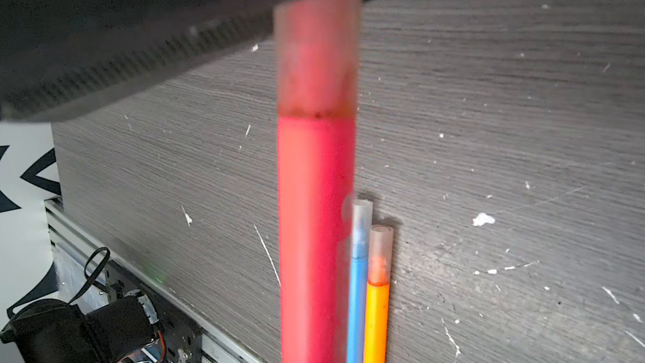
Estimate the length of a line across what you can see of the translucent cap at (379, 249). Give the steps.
Physical span: about 3.8 cm
Edges: (377, 285), (382, 225)
Span in pixels = sqrt((382 - 377)^2 + (285 - 225)^2) = 60 px
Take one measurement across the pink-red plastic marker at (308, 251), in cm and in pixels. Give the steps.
Physical span: about 1.4 cm
Edges: (279, 250), (349, 253)
Span in pixels = sqrt((349 - 279)^2 + (253 - 250)^2) = 70 px
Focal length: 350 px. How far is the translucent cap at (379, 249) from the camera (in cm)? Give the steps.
Depth = focal length * physical span / span in pixels = 350 * 3.8 / 60 = 22.2 cm
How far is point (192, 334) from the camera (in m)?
0.399
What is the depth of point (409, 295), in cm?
23.8
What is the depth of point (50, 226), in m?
0.626
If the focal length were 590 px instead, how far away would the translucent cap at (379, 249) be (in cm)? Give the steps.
Depth = focal length * physical span / span in pixels = 590 * 3.8 / 60 = 37.4 cm
